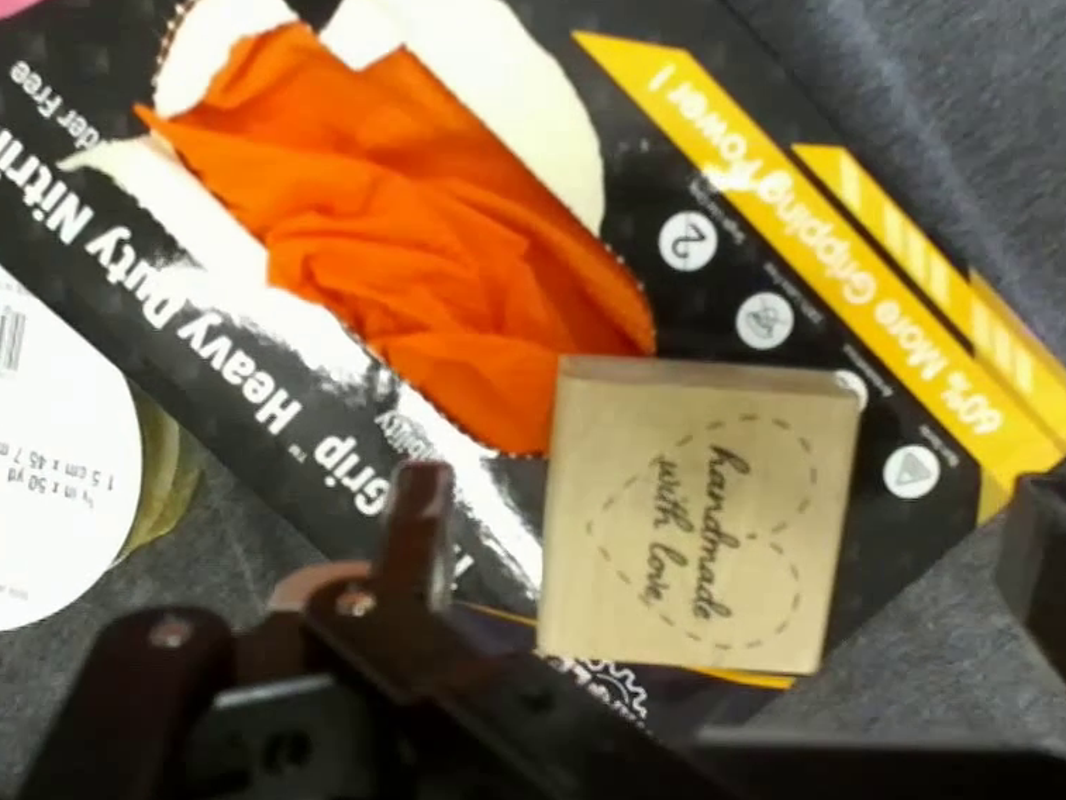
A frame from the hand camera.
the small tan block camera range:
18.1cm.
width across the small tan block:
5.2cm.
